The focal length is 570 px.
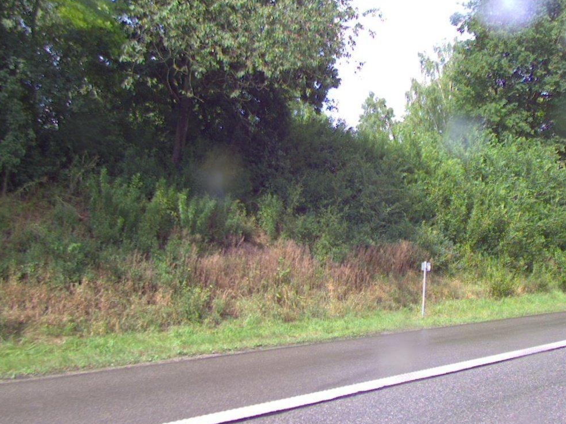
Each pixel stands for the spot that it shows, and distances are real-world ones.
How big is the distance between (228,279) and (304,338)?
3.95m

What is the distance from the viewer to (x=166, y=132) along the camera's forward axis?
18932mm

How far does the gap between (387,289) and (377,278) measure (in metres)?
0.47

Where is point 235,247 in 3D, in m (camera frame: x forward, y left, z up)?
(15.20, 1.27, -0.92)

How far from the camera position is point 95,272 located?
38.5 ft

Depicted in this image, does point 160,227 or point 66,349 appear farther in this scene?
point 160,227

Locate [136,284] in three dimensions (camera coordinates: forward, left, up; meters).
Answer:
(11.94, 3.10, -1.48)

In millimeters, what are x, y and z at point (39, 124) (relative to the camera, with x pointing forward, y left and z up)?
(15646, 6607, 2271)

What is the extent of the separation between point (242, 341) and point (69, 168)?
26.3 feet

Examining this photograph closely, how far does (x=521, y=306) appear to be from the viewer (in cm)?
1635

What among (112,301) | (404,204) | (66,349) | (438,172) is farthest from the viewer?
(438,172)

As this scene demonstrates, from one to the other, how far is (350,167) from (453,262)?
4833 mm

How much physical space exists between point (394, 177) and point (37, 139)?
11.7 meters

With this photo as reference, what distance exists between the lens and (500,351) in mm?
8591

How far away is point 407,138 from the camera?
26034 mm

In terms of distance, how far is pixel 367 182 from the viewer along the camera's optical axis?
19.8m

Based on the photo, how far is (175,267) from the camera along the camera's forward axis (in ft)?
42.4

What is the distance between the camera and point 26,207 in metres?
13.0

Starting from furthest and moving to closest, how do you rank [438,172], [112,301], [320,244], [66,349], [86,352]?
1. [438,172]
2. [320,244]
3. [112,301]
4. [66,349]
5. [86,352]

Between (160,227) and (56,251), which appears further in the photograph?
(160,227)

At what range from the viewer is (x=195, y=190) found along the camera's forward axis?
16556 mm

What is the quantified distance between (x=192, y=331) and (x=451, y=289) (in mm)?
10207

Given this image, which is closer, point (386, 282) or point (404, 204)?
point (386, 282)
